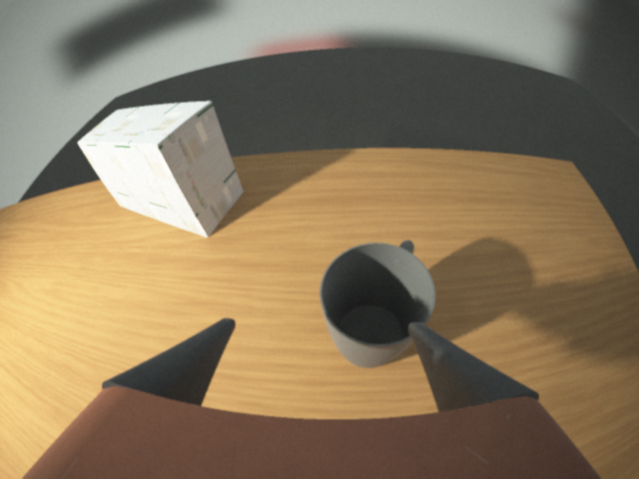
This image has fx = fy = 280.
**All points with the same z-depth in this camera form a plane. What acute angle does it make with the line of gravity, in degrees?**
About 52 degrees.

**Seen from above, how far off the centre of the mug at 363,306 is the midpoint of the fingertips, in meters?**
About 0.045 metres.

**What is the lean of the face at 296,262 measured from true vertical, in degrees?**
About 90 degrees.

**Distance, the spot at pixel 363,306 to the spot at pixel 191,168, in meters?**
About 0.226 metres.

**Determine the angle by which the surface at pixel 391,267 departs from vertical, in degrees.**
About 2 degrees.

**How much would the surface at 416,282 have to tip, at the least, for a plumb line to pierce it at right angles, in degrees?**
About 88 degrees.

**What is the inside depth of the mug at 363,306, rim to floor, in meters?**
About 0.086 metres.

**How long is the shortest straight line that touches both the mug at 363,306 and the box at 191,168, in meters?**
About 0.187 metres.

